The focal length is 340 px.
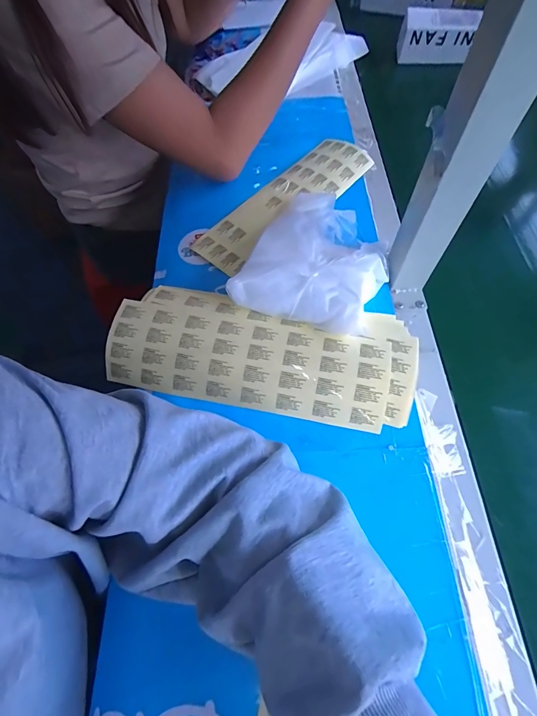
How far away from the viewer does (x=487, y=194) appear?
136.7 cm

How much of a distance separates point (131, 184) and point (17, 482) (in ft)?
1.761

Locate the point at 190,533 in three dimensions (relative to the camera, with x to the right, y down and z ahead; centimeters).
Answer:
(-5.3, 11.8, 22.6)

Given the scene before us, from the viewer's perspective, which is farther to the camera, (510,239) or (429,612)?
(510,239)

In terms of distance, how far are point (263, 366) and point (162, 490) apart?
158mm

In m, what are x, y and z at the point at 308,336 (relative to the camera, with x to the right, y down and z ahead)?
(0.041, -0.022, 0.350)

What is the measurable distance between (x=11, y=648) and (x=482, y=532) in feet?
1.162

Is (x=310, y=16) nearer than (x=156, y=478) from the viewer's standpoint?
No

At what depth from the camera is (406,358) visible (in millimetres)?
336

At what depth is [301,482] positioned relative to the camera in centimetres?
25.3

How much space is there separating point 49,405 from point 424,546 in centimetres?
31.0

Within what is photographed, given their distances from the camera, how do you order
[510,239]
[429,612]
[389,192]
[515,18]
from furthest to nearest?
[510,239] > [389,192] > [429,612] > [515,18]

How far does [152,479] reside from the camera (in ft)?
0.714

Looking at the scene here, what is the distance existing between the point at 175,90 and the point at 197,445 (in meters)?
0.405

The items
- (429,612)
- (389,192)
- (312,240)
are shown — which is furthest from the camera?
(389,192)

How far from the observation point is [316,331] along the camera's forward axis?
353mm

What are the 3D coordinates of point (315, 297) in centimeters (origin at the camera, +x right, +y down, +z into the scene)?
(4.8, -6.1, 34.0)

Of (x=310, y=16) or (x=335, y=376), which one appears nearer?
(x=335, y=376)

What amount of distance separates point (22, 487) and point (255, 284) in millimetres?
255

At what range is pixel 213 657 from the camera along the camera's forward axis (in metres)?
0.263

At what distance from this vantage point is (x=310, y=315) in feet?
1.147

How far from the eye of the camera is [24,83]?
387mm

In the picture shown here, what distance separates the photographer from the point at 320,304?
34.1 centimetres
